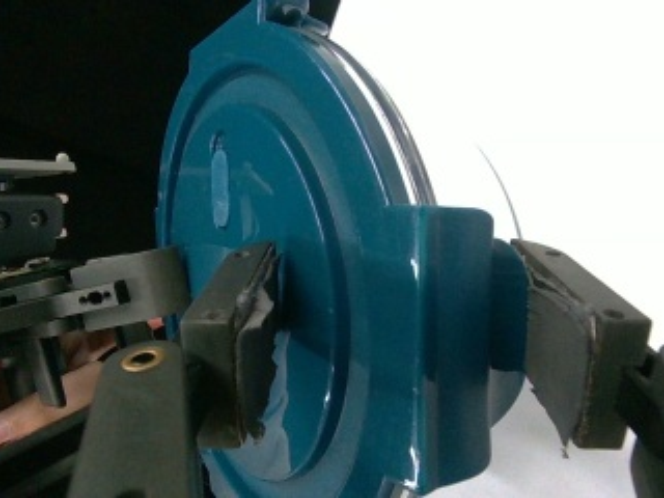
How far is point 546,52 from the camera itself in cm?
19.2

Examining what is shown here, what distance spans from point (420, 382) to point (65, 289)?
7.05 inches

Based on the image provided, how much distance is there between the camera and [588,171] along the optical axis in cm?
16.2

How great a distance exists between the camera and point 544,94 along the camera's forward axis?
187mm

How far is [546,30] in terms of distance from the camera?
0.643 feet

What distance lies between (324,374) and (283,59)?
0.204ft

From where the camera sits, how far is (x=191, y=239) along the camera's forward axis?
0.18 m

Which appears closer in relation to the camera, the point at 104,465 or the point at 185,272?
the point at 104,465

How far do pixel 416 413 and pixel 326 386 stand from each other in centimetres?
2.1

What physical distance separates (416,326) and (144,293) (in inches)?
5.75

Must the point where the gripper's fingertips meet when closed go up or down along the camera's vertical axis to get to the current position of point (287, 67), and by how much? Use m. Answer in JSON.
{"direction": "up", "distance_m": 0.042}

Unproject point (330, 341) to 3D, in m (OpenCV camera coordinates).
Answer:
(0.000, 0.017, 0.082)

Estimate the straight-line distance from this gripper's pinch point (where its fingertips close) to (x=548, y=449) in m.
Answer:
0.09

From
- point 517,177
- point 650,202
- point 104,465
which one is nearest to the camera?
point 104,465

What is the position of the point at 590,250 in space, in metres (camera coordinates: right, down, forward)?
(0.091, 0.000, 0.153)

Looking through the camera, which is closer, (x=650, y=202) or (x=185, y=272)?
(x=650, y=202)

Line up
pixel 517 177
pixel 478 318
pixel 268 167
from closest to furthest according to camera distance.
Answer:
pixel 478 318, pixel 268 167, pixel 517 177

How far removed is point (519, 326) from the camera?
0.08 m

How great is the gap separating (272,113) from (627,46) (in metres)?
0.15

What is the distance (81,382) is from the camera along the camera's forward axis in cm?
22.7

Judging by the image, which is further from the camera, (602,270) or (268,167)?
(602,270)

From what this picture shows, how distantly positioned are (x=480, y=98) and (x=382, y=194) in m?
0.17

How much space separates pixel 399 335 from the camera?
0.232 feet

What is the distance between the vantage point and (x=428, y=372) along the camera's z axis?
0.07m

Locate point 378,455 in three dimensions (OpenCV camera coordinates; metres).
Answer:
(0.008, 0.036, 0.077)

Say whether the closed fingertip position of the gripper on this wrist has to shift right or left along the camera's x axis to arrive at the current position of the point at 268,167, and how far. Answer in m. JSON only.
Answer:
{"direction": "left", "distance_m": 0.028}

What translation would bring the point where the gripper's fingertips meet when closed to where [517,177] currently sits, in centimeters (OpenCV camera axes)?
(6.4, -3.7, 7.4)
